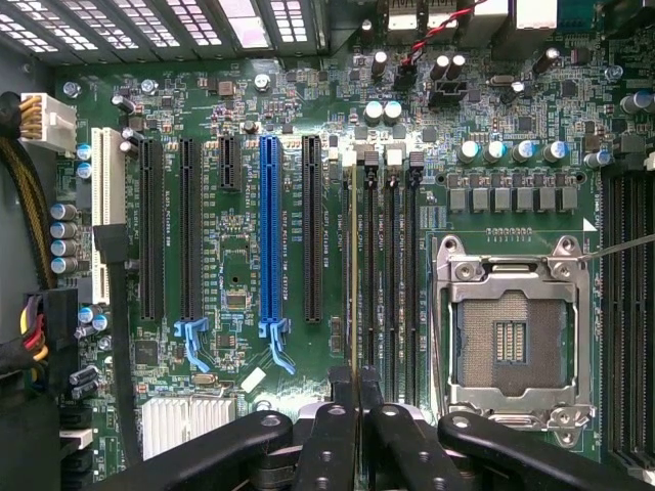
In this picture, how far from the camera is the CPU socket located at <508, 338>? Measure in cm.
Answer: 19.4 cm
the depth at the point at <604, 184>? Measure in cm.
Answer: 19.1 cm
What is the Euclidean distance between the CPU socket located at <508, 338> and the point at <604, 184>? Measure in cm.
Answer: 8.7 cm
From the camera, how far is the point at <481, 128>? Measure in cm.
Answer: 19.6 cm
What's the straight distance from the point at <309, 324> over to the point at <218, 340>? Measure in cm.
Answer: 4.7 cm
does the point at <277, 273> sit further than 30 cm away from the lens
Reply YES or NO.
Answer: NO
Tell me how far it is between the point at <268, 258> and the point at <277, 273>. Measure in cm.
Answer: 0.9 cm
